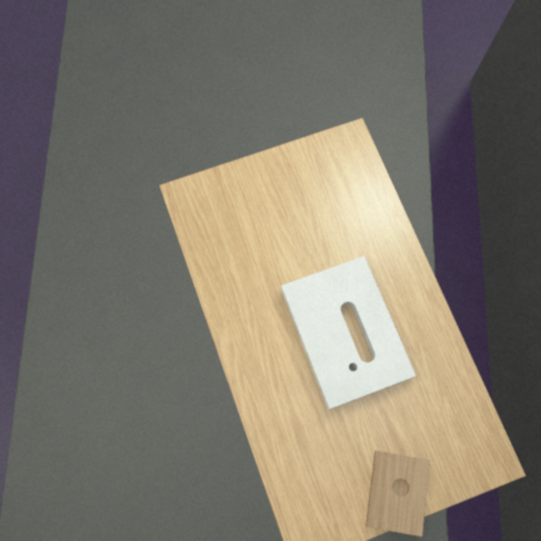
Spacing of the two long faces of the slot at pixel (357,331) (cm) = 2.5
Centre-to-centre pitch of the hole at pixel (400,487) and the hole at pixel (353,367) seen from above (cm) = 19.0
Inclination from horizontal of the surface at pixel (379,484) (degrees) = 0
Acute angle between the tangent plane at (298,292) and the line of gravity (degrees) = 90
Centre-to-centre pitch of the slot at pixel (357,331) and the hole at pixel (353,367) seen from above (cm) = 5.7
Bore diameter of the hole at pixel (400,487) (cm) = 2.5
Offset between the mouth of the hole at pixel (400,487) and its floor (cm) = 0.8
